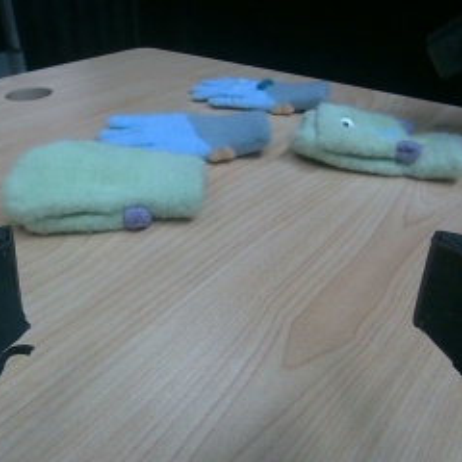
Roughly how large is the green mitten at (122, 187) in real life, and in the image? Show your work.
Actual size ≈ 10.7 cm
Endpoints: (4, 187), (203, 187)
Apparent size = 203 − 4 = 199 px
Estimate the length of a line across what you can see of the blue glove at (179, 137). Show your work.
Actual size ≈ 12.9 cm
Endpoints: (99, 139), (268, 136)
Apparent size = √((268 − 99)² + (139 − 136)²) = 169 px
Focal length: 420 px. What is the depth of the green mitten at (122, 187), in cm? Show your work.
Distance from the camera = focal length × actual size ÷ apparent size = 420 × 10.7 ÷ 199 = 22.6 cm
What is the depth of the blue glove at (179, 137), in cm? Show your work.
Distance from the camera = focal length × actual size ÷ apparent size = 420 × 12.9 ÷ 169 = 32.1 cm
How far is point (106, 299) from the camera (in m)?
0.19
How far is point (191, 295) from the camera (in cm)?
18.8
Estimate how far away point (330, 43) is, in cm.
55.3
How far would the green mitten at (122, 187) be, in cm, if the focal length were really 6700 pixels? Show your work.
Distance from the camera = focal length × actual size ÷ apparent size = 6700 × 10.7 ÷ 199 = 360.3 cm
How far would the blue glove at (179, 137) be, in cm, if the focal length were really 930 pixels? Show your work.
Distance from the camera = focal length × actual size ÷ apparent size = 930 × 12.9 ÷ 169 = 71.0 cm
